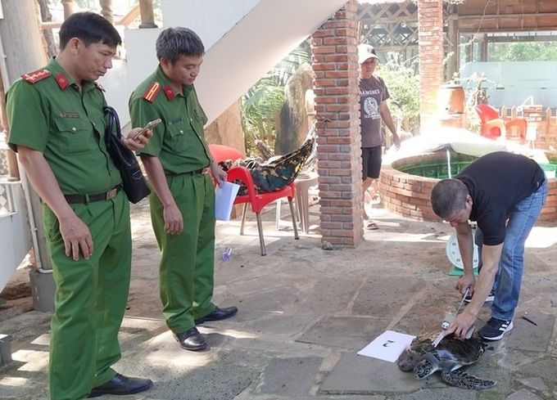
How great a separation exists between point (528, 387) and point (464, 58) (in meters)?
15.8

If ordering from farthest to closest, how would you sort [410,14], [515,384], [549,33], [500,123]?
[549,33]
[410,14]
[500,123]
[515,384]

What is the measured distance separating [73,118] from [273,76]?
9.87 metres

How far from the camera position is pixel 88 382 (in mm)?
2764

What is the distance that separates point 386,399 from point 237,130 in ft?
16.1

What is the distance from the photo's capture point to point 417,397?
285 cm

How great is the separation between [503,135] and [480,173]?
22.4 ft

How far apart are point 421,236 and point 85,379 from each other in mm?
3740

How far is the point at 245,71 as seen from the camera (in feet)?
17.2

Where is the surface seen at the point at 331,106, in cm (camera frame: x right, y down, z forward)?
(48, -85, 527)

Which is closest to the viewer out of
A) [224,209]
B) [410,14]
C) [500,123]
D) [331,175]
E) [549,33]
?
[224,209]

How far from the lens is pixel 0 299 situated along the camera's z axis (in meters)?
4.46

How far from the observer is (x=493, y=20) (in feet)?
41.7

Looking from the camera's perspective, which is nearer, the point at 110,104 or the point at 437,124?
the point at 110,104

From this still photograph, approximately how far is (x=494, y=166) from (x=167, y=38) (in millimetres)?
1892

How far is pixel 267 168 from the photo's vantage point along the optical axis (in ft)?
17.8

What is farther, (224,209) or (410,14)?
(410,14)

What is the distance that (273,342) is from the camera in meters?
3.60

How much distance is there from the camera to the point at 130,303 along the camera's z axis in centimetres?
443

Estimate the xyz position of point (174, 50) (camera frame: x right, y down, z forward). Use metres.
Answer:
(-0.56, -0.81, 3.14)

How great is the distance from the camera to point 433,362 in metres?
2.97

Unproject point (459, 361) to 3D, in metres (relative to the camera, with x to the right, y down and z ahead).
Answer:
(0.94, 0.84, 3.01)
